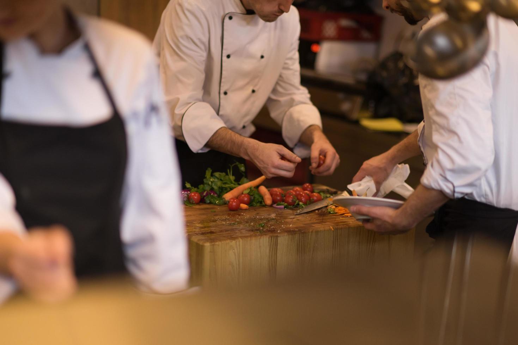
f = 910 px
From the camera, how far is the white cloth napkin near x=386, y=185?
2.92m
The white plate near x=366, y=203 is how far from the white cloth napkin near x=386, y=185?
0.31m
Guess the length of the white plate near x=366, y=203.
0.20m
